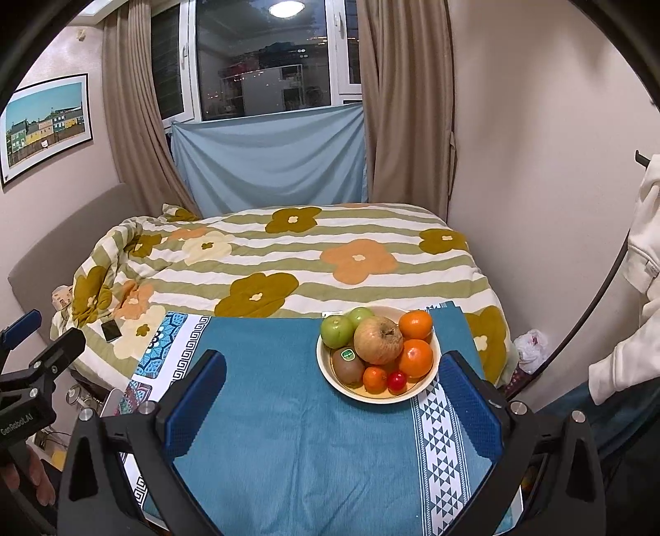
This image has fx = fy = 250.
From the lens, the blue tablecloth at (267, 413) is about 13.3 in away.
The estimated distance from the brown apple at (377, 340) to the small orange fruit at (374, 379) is 2.4 in.
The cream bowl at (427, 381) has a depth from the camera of 13.0 in.
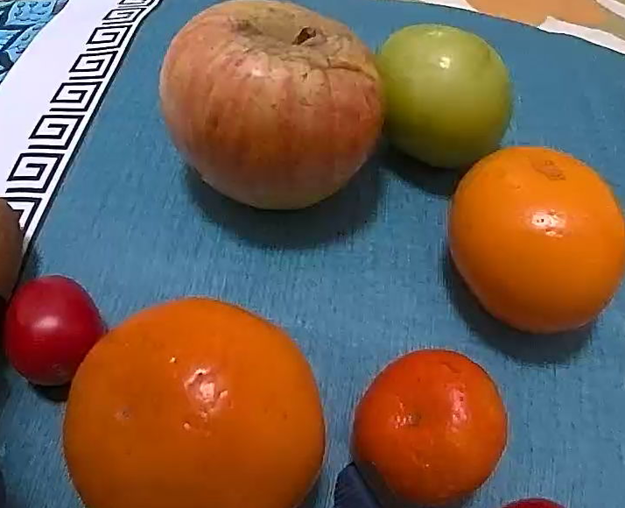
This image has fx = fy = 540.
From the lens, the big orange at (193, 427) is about 3.7 in away.
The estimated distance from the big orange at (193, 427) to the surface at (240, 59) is 3.9 in.
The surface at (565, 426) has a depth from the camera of 5.8 in.
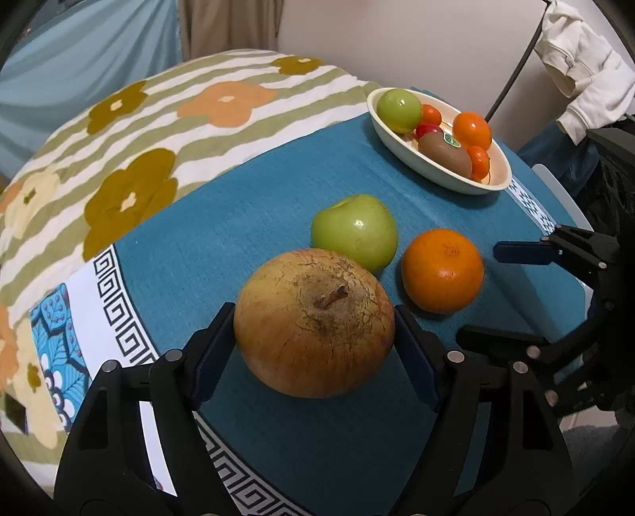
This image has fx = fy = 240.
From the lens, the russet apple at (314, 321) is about 3.2 in away.
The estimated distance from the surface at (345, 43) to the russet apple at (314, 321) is 46.2 in.
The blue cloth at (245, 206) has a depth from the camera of 7.3 in.
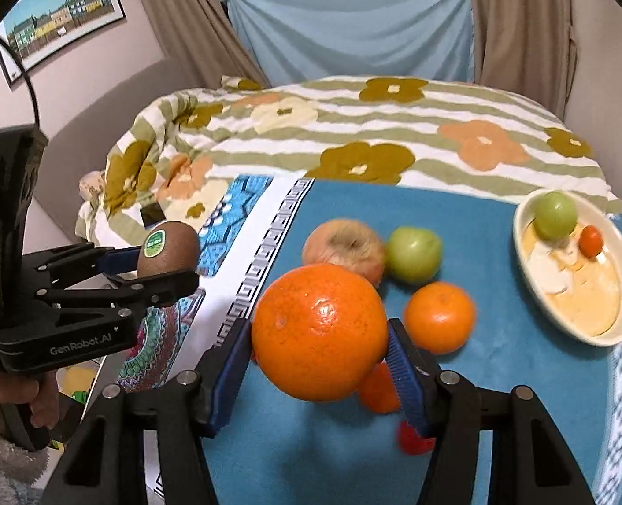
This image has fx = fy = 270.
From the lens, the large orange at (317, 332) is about 3.7 in away.
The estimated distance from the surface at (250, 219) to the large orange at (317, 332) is 10.7 in.
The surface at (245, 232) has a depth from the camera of 13.0 in.
